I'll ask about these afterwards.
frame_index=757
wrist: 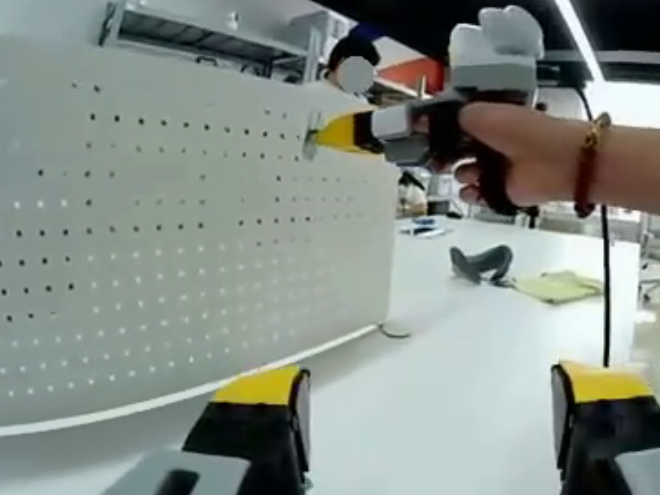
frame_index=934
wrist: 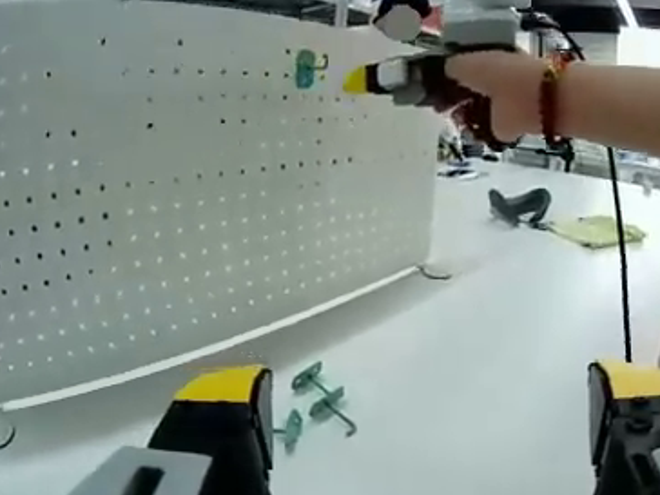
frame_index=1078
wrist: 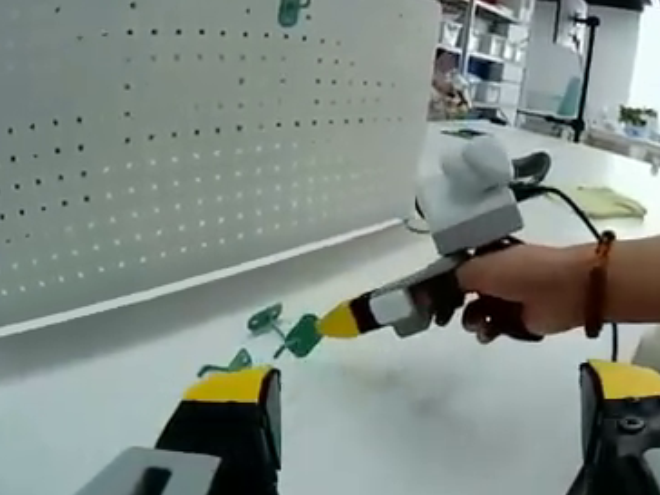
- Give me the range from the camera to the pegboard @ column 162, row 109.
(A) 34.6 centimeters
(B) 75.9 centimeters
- (A)
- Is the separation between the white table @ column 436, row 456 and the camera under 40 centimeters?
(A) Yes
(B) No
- (A)
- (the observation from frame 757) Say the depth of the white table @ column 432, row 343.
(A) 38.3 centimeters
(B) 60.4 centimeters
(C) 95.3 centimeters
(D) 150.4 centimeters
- (B)
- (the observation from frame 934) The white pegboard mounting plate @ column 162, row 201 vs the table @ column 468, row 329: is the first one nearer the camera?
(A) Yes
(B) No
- (A)
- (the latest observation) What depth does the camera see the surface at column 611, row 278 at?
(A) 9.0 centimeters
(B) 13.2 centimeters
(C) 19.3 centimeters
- (C)
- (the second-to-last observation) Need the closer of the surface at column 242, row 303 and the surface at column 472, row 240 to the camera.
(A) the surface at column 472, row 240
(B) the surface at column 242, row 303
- (B)
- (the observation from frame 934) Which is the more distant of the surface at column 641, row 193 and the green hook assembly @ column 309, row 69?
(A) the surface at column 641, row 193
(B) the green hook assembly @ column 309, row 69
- (A)
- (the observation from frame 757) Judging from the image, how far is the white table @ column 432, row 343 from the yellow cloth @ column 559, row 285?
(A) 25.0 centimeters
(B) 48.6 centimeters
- (B)
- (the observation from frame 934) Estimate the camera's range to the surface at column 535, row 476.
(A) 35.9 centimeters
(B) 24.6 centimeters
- (B)
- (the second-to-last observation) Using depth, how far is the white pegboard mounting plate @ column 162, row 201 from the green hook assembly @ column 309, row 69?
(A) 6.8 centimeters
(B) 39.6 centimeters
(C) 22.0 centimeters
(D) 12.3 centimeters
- (C)
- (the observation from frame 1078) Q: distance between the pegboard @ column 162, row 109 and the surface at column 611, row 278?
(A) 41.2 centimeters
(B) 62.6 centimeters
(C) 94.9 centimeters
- (A)
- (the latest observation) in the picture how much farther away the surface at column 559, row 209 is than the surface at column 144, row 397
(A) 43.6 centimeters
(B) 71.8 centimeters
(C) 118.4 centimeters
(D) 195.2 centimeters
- (A)
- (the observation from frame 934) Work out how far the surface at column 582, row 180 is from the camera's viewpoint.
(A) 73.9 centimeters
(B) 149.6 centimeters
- (B)
